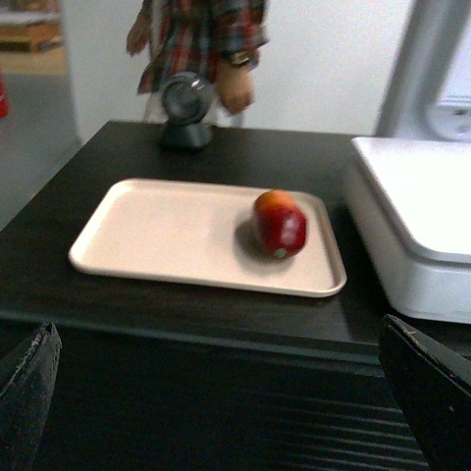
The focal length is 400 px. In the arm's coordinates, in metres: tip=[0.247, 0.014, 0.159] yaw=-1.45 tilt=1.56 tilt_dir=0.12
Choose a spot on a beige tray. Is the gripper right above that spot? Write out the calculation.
Beige tray: pixel (154, 226)
Where the gripper would land: below the picture
Gap right in the picture ≈ -0.042 m
Gap up in the picture ≈ 0.379 m
Picture right, in the arm's axes = (cos(yaw), sin(yaw)) = (cos(-1.45), sin(-1.45)) = (0.121, -0.993)
Picture up, in the arm's axes = (-sin(yaw), cos(yaw)) = (0.993, 0.121)
Move = gap right × picture right + gap up × picture up = -0.042 × (0.121, -0.993) + 0.379 × (0.993, 0.121) = (0.371, 0.088) m
Target = tip + move = (0.247, 0.014) + (0.371, 0.088) = (0.618, 0.102) m
Distance to move = √(0.371² + 0.088²) = 0.381 m
Lined up (within 0.02 m)? 0.381 ≥ 0.02, so no
